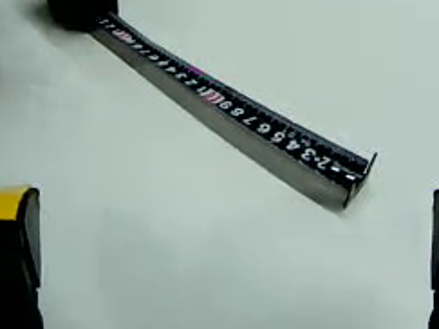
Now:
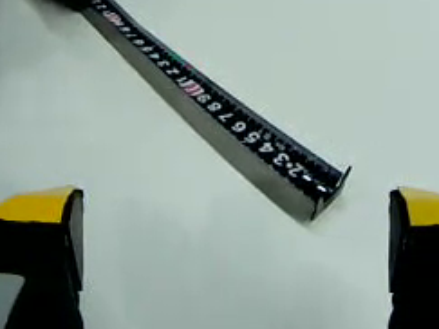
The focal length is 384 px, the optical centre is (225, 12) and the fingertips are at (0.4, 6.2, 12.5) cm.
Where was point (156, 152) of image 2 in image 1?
[183, 160]
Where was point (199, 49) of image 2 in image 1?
[211, 59]
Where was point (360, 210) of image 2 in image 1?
[388, 193]
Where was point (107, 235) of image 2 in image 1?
[124, 247]
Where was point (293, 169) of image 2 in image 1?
[321, 162]
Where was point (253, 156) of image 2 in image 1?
[282, 154]
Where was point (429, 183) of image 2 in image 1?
out of view
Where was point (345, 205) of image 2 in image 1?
[376, 190]
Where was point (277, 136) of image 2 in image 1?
[301, 133]
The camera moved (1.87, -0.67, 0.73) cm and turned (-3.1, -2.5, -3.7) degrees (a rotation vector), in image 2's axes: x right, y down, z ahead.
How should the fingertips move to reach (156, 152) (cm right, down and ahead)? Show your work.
Same point in image 1: (183, 160)
Lens distortion: large, but it mostly cancels out here
Corrected for the turn = (183, 160) rotated by (3.1, 2.5, 3.7) degrees = (192, 134)
Shift in x = 192 - 156 = 36 px
Pixels from centre = 192 - 225 = -33 px
Depth = (focal length × move right - pixels from centre × move ahead) / shift = (384 × 1.87 - (-33) × 0.73) / 36 = (718.08 - (-24.09)) / 36 = 742.17 / 36 = 20.6 cm
Right of the camera ≈ -3.9 cm
Down from the camera ≈ 8.0 cm
Offset = (right, down, depth) - fingertips = (-3.9, 8.0, 20.6) - (0.4, 6.2, 12.5) = (-4.3, 1.8, 8.1) cm
Would the fingertips close on that exact spot? no
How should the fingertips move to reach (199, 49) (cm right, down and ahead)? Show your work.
Same point in image 1: (211, 59)
Lens distortion: small
Corrected for the turn = (211, 59) rotated by (3.1, 2.5, 3.7) degrees = (225, 38)
Shift in x = 225 - 199 = 26 px
Pixels from centre = 225 - 225 = 0 px
Depth = (focal length × move right - pixels from centre × move ahead) / shift = (384 × 1.87 - 0 × 0.73) / 26 = (718.08 - 0) / 26 = 718.08 / 26 = 27.6 cm
Right of the camera = (x - centre x) × depth / focal length = (199 - 225) × 27.6 / 384 = -1.9 cm
Down from the camera = (y - centre y) × depth / focal length = (49 - 12) × 27.6 / 384 = 2.7 cm
Offset = (right, down, depth) - fingertips = (-1.9, 2.7, 27.6) - (0.4, 6.2, 12.5) = (-2.3, -3.5, 15.1) cm
Would the fingertips close on that exact spot? no
